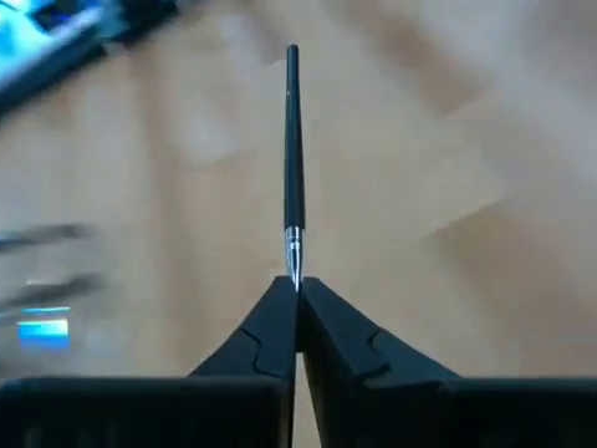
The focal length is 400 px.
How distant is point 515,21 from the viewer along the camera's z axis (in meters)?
0.305

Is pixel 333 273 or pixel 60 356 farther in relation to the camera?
pixel 60 356

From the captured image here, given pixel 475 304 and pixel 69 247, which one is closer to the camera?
pixel 475 304

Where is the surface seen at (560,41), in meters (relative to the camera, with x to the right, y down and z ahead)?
(0.172, -0.120, 0.282)

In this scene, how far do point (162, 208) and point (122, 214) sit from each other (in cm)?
3.8

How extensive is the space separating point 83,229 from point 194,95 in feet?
0.527

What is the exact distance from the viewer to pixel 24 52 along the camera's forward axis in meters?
0.476

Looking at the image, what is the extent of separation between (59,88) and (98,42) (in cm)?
7.7

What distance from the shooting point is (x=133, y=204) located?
0.319 meters

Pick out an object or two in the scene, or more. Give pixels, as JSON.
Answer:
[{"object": "slim dark makeup brush", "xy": [294, 149]}]

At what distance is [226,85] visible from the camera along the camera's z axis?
0.370m

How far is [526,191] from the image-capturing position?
229 mm

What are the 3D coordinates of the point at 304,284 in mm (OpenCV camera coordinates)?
(1, 15, 101)

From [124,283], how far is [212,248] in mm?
69

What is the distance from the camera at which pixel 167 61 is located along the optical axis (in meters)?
0.432

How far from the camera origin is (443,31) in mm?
321

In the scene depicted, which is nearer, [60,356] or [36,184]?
[60,356]

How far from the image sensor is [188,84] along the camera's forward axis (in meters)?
0.392
